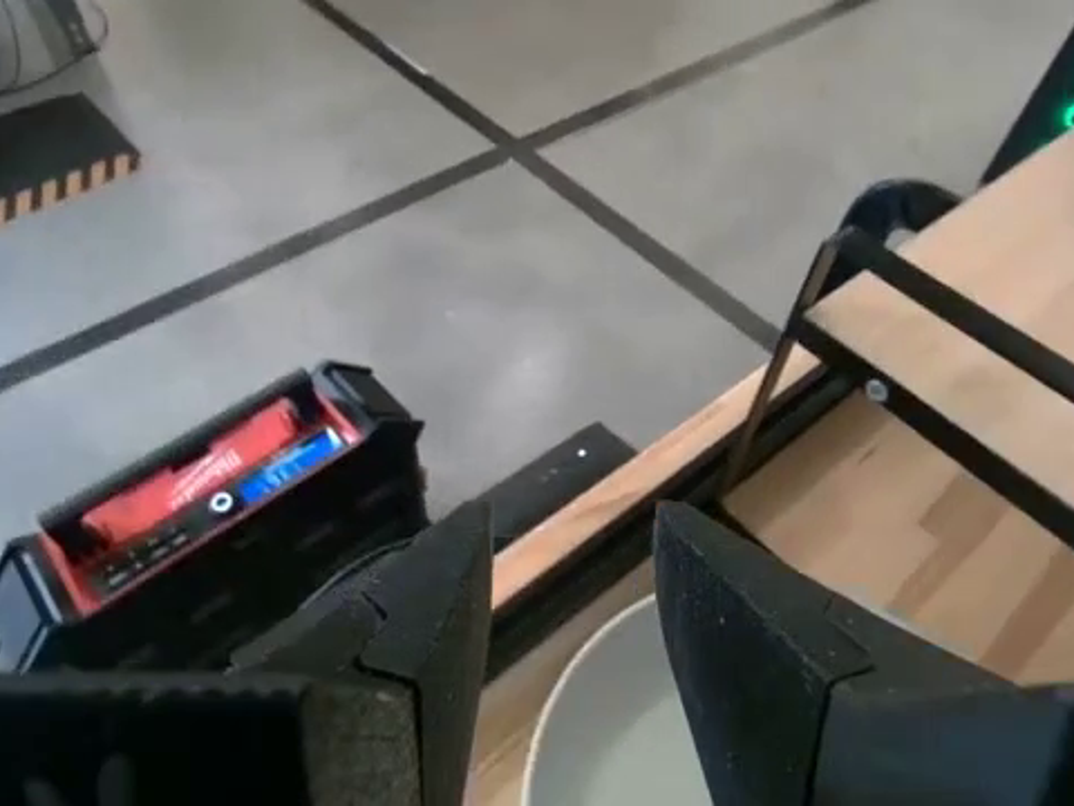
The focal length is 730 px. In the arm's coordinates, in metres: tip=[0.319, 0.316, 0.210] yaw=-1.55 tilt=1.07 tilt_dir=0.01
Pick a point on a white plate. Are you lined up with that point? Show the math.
White plate: pixel (614, 751)
Where the gripper would land if it went straight down: (559, 706)
Error right in the image ≈ 0.031 m
Error up in the image ≈ 0.029 m, after correcting for the viewing angle (in raw pixels, the point is below the landing spot)
Image right, in the arm's axes = (cos(yaw), sin(yaw)) = (cos(-1.55), sin(-1.55)) = (0.021, -1.000)
Image up, in the arm's axes = (-sin(yaw), cos(yaw)) = (1.000, 0.021)
Move = error right * image right + error up * image up = 0.031 * (0.021, -1.000) + 0.029 * (1.000, 0.021) = (0.030, -0.030) m
Goal = tip + move = (0.319, 0.316) + (0.030, -0.030) = (0.349, 0.286) m
Length of the move = sqrt(0.030^2 + (-0.030)^2) = 0.042 m
Lined up (within 0.02 m)? 0.042 >= 0.02, so no
